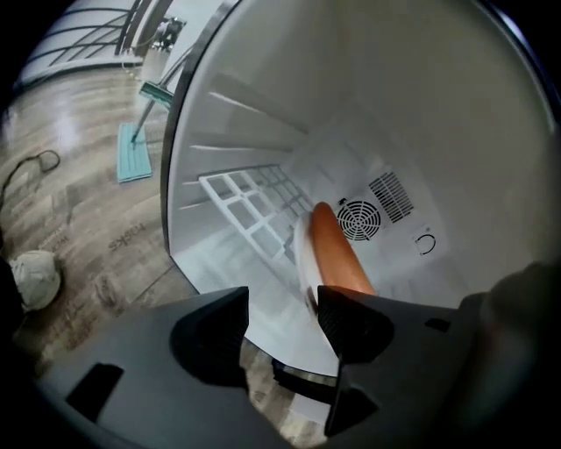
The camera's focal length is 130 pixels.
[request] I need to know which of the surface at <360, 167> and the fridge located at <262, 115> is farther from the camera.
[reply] The surface at <360, 167>
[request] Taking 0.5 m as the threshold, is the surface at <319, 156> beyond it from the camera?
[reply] No
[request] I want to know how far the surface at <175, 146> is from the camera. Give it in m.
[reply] 0.075 m
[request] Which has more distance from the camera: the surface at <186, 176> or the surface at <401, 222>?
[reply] The surface at <401, 222>
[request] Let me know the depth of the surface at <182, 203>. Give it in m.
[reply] 0.131 m
